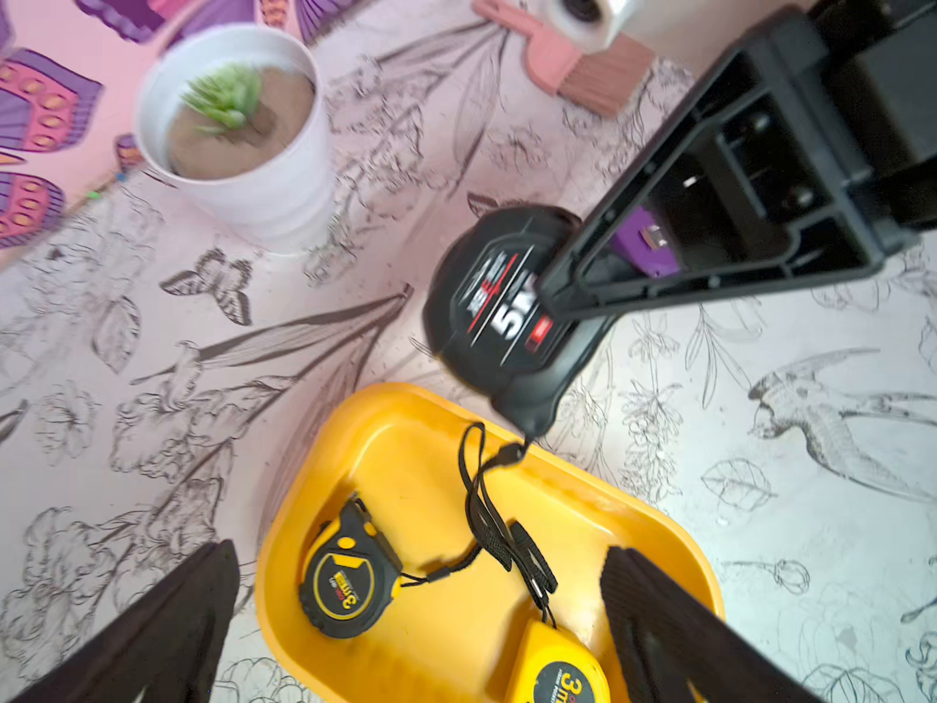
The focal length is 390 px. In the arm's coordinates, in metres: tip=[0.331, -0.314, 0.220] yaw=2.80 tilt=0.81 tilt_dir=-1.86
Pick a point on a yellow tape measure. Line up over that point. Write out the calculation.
Yellow tape measure: at (558, 670)
Where the gripper would land: (440, 520)
Offset right in the picture ~ 0.071 m
Offset up in the picture ~ -0.077 m
Picture right, in the arm's axes = (cos(yaw), sin(yaw)) = (cos(2.80), sin(2.80)) = (-0.942, 0.335)
Picture up, in the arm's axes = (-sin(yaw), cos(yaw)) = (-0.335, -0.942)
Move = offset right * picture right + offset up * picture up = 0.071 * (-0.942, 0.335) + (-0.077) * (-0.335, -0.942) = (-0.041, 0.096) m
Goal = tip + move = (0.331, -0.314) + (-0.041, 0.096) = (0.290, -0.218) m
Length of the move = sqrt((-0.041)**2 + 0.096**2) = 0.104 m
Lined up before the move (within 0.02 m)? 0.104 >= 0.02, so no
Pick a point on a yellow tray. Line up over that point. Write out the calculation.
Yellow tray: at (395, 450)
Where the gripper would land: (440, 520)
Offset right in the picture ~ -0.033 m
Offset up in the picture ~ 0.046 m
Picture right, in the arm's axes = (cos(yaw), sin(yaw)) = (cos(2.80), sin(2.80)) = (-0.942, 0.335)
Picture up, in the arm's axes = (-sin(yaw), cos(yaw)) = (-0.335, -0.942)
Move = offset right * picture right + offset up * picture up = -0.033 * (-0.942, 0.335) + 0.046 * (-0.335, -0.942) = (0.016, -0.054) m
Goal = tip + move = (0.331, -0.314) + (0.016, -0.054) = (0.347, -0.368) m
Length of the move = sqrt(0.016**2 + (-0.054)**2) = 0.056 m
Lined up before the move (within 0.02 m)? 0.056 >= 0.02, so no
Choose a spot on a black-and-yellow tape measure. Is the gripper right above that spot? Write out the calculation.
Black-and-yellow tape measure: at (345, 577)
Where the gripper would land: (440, 520)
Offset right in the picture ~ -0.060 m
Offset up in the picture ~ -0.030 m
Picture right, in the arm's axes = (cos(yaw), sin(yaw)) = (cos(2.80), sin(2.80)) = (-0.942, 0.335)
Picture up, in the arm's axes = (-sin(yaw), cos(yaw)) = (-0.335, -0.942)
Move = offset right * picture right + offset up * picture up = -0.060 * (-0.942, 0.335) + (-0.030) * (-0.335, -0.942) = (0.067, 0.008) m
Goal = tip + move = (0.331, -0.314) + (0.067, 0.008) = (0.398, -0.306) m
Length of the move = sqrt(0.067**2 + 0.008**2) = 0.067 m
Lined up (within 0.02 m)? 0.067 >= 0.02, so no
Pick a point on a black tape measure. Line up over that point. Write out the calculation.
Black tape measure: at (486, 316)
Where the gripper would land: (440, 520)
Offset right in the picture ~ 0.020 m
Offset up in the picture ~ 0.071 m
Picture right, in the arm's axes = (cos(yaw), sin(yaw)) = (cos(2.80), sin(2.80)) = (-0.942, 0.335)
Picture up, in the arm's axes = (-sin(yaw), cos(yaw)) = (-0.335, -0.942)
Move = offset right * picture right + offset up * picture up = 0.020 * (-0.942, 0.335) + 0.071 * (-0.335, -0.942) = (-0.043, -0.060) m
Goal = tip + move = (0.331, -0.314) + (-0.043, -0.060) = (0.288, -0.374) m
Length of the move = sqrt((-0.043)**2 + (-0.060)**2) = 0.074 m
Lined up before the move (within 0.02 m)? 0.074 >= 0.02, so no
